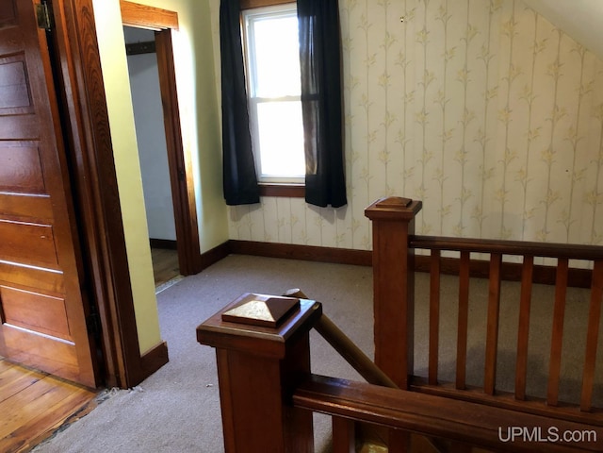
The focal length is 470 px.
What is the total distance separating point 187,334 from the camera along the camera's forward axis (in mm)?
3020

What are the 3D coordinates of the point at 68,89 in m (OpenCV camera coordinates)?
(-1.03, -0.61, 2.08)

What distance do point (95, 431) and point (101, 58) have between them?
170 centimetres

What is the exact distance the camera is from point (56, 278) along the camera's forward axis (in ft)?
7.79

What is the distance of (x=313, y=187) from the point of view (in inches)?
159

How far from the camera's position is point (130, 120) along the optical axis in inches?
93.1

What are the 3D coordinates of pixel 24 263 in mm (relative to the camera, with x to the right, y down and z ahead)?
(-1462, 197, 2488)

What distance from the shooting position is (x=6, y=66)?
2207mm

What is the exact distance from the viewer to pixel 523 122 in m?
3.41

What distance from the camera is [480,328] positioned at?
2.96 meters

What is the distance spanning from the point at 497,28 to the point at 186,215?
2771 mm

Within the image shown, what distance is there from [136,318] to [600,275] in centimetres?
211

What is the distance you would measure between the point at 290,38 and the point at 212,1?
2.49 feet

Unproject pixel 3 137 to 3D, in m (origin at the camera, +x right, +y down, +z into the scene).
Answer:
(-1.49, -0.44, 2.35)

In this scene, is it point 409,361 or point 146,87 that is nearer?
point 409,361

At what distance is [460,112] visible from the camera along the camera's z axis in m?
3.56

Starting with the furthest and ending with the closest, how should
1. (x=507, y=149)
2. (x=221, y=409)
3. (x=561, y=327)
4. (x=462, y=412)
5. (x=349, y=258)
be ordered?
(x=349, y=258) → (x=507, y=149) → (x=561, y=327) → (x=221, y=409) → (x=462, y=412)

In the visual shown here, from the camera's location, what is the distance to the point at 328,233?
4.23 metres

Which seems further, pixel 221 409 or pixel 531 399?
pixel 531 399

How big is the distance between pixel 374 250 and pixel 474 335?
129 centimetres

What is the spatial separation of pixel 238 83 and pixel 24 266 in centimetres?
235

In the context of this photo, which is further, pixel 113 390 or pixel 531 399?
pixel 113 390

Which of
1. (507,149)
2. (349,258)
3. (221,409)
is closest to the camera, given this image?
(221,409)
